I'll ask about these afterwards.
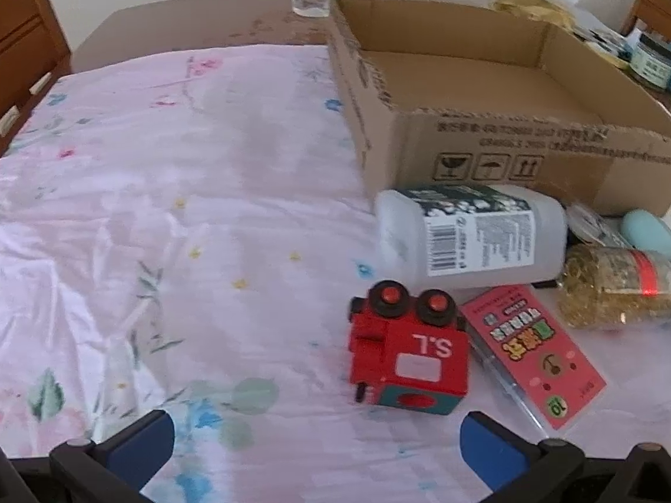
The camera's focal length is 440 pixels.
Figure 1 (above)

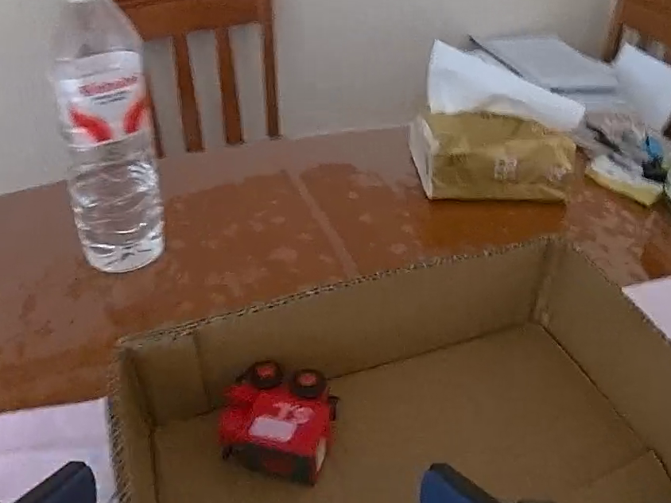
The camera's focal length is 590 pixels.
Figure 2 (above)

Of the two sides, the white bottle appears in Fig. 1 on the right.
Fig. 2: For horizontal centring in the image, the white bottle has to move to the right.
